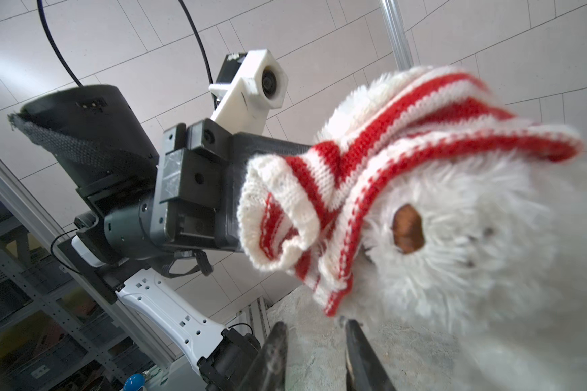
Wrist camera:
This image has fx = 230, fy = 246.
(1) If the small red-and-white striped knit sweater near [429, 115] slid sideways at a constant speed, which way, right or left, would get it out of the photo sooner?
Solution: right
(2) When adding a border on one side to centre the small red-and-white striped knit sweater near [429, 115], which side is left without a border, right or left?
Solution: left
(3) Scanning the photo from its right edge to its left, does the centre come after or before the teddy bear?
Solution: after
